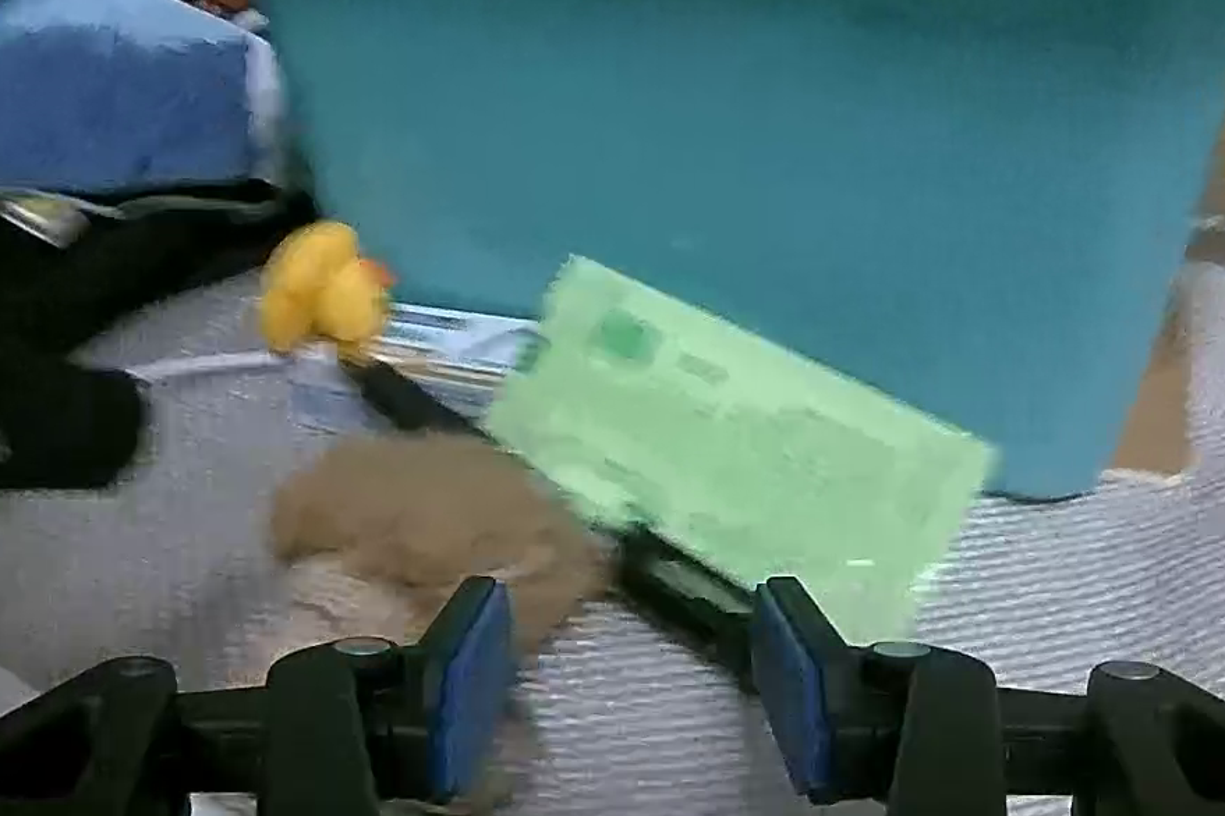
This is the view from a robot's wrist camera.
Operator: To make space for a caption beside the plush toy at pixel <420, 520>, away from the wipes packet at pixel <740, 464>, should the image be padded on the right or left edge?
Robot: Left.
Operator: Knock the duck at pixel <329, 290> into the wipes packet at pixel <740, 464>: which way does the wipes packet at pixel <740, 464> go on camera, left or right?
Robot: Right.
